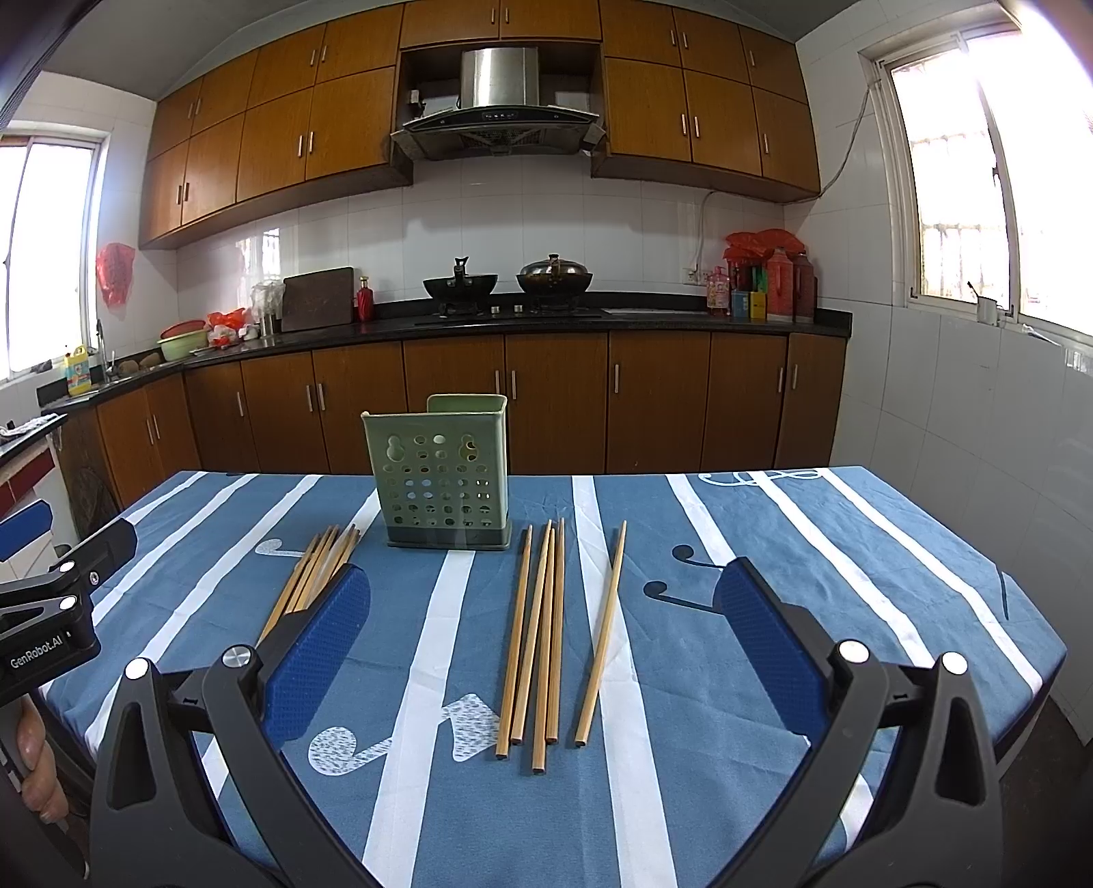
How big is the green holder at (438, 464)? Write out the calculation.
True size ≈ 15.6 cm
Edge pixels: (433, 395), (438, 548)
Size in the image = √((438 - 433)² + (548 - 395)²) = 153 px
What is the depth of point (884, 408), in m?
1.353
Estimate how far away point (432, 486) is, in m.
0.389
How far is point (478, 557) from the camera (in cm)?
40.0
